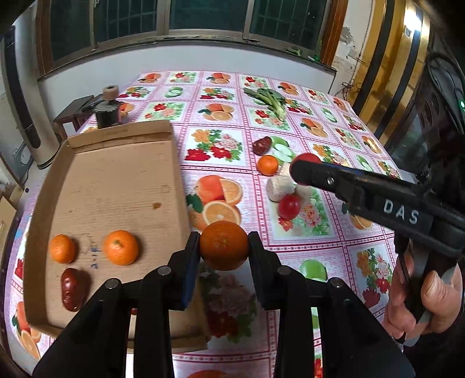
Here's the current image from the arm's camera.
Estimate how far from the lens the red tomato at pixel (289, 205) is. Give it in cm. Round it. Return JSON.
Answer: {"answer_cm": 21}
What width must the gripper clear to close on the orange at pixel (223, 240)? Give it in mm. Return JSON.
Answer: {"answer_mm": 30}
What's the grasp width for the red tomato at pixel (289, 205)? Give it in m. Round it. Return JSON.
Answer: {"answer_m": 0.03}
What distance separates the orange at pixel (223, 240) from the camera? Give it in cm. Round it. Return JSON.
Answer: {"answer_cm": 10}
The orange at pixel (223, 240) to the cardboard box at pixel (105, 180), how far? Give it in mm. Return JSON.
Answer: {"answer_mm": 212}
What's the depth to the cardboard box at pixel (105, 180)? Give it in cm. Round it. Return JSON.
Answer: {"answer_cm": 22}
